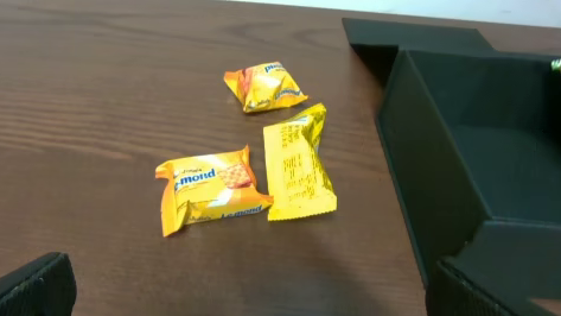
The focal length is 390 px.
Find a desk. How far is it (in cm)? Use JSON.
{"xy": [10, 102], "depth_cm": 37.6}
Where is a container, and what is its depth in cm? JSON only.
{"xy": [483, 163], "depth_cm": 34.3}
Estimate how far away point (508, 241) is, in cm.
21.0
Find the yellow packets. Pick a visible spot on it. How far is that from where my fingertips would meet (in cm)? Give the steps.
Where the fingertips would meet: at (244, 275), depth: about 9.5 cm
Yellow packets: at (211, 188), depth: about 27.6 cm
Forward = object depth - fingertip depth = 27.6 - 9.5 = 18.1 cm
Right of the fingertips: about -2.5 cm
Down from the fingertips: about 0.2 cm
Total distance = sqrt(forward^2 + right^2 + down^2) = sqrt(18.1^2 + (-2.5)^2 + 0.2^2) = 18.3 cm
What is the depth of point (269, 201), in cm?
28.6
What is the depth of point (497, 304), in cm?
7.0
